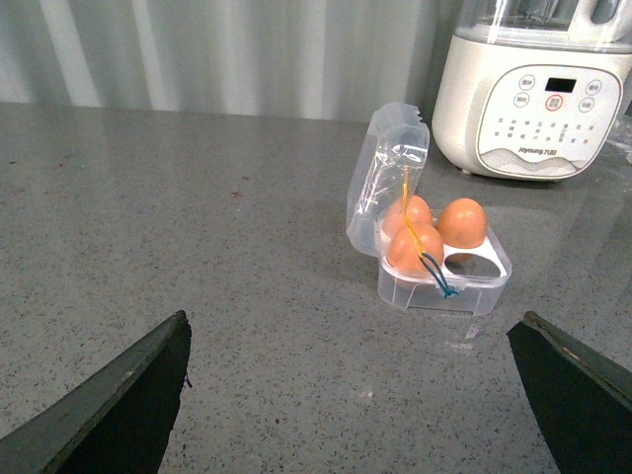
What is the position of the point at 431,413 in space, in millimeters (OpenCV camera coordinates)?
(67, 99, 228)

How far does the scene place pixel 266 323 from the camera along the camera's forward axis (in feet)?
0.932

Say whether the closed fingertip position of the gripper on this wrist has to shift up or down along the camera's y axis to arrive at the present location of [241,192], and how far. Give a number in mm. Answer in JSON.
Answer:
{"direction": "up", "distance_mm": 82}

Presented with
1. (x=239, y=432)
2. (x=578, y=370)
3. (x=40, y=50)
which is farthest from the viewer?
(x=40, y=50)

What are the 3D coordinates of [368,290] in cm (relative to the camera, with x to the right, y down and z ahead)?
(4.4, 3.9, 32.1)

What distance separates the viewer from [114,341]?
263mm

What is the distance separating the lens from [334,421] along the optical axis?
0.728ft

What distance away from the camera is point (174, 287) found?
0.312m

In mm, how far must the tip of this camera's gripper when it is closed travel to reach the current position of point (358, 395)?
153

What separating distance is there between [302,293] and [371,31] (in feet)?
1.790

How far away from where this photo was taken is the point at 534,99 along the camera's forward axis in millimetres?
447

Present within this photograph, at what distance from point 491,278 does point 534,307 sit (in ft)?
0.207

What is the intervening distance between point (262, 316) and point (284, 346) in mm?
33

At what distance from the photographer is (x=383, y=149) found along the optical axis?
0.257m

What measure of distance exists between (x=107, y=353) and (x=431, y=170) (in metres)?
0.458

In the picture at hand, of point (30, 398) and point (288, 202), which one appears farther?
point (288, 202)

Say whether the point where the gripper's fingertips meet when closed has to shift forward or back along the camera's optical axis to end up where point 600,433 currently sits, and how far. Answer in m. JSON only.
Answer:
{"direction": "back", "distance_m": 0.027}

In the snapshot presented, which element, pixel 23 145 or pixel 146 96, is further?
pixel 146 96

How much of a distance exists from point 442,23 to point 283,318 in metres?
0.608

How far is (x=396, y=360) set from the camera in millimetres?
261

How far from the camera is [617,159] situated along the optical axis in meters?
0.629

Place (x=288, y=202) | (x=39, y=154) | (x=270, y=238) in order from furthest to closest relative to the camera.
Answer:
1. (x=39, y=154)
2. (x=288, y=202)
3. (x=270, y=238)

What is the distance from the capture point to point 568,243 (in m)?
0.406

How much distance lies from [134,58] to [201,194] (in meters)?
0.409

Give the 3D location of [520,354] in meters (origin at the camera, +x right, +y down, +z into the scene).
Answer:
(0.051, 0.028, 0.097)

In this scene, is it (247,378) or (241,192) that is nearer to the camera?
(247,378)

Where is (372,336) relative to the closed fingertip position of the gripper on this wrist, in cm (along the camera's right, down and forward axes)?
(3.2, 4.4, 17.7)
